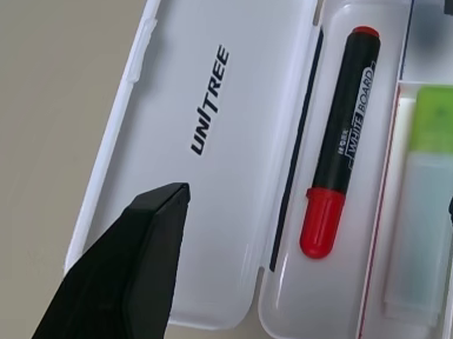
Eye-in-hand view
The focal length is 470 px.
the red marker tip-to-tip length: 127 mm.
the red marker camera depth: 232 mm.
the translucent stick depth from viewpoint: 216 mm.
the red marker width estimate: 18 mm.
